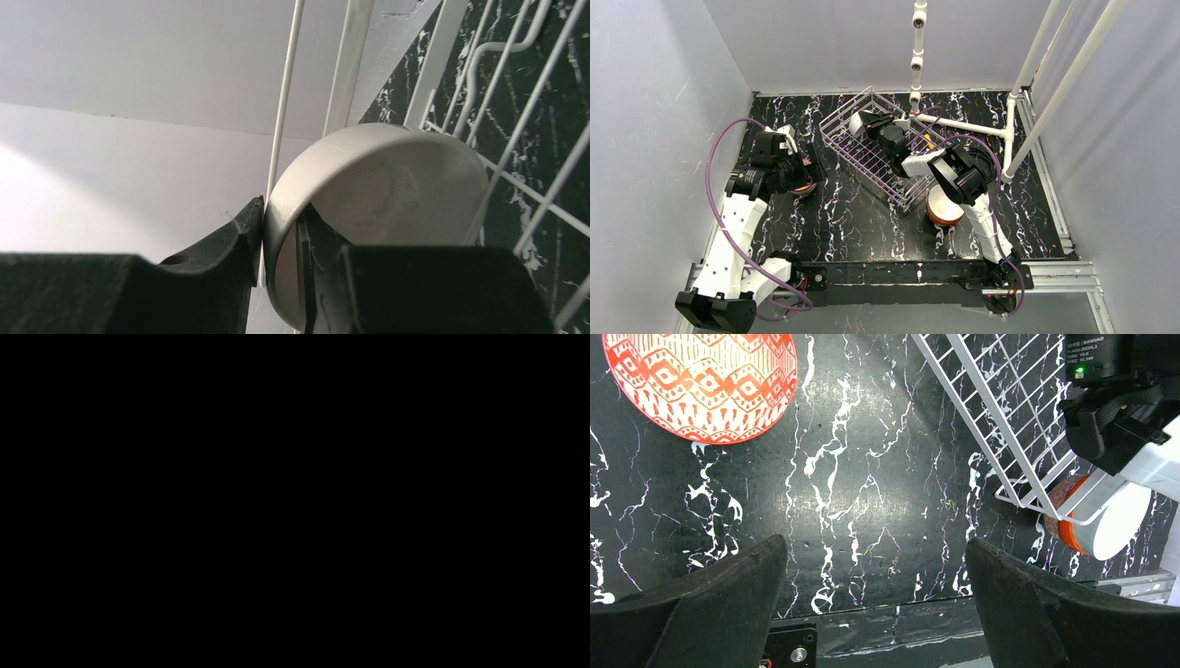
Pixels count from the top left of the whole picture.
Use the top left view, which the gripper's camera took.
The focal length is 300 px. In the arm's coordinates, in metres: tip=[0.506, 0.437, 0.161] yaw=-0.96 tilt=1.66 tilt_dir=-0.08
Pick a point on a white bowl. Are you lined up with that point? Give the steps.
White bowl: at (390, 188)
Where the gripper would land if lowered vertically: (540, 237)
Error right in the image: about 0.012 m, after correcting for the viewing angle (in raw pixels, the point is left of the landing spot)
Error up in the image: about 0.017 m
Image right, in the arm's axes = (cos(yaw), sin(yaw)) = (cos(-0.96), sin(-0.96)) = (0.574, -0.819)
Image up, in the arm's axes = (-sin(yaw), cos(yaw)) = (0.819, 0.574)
Move = error right * image right + error up * image up = 0.012 * (0.574, -0.819) + 0.017 * (0.819, 0.574) = (0.021, 0.000) m
Target = tip + move = (0.506, 0.437) + (0.021, 0.000) = (0.527, 0.437) m
Distance to move = sqrt(0.021^2 + 0.000^2) = 0.021 m
Lined up (within 0.02 m)? 0.021 >= 0.02, so no
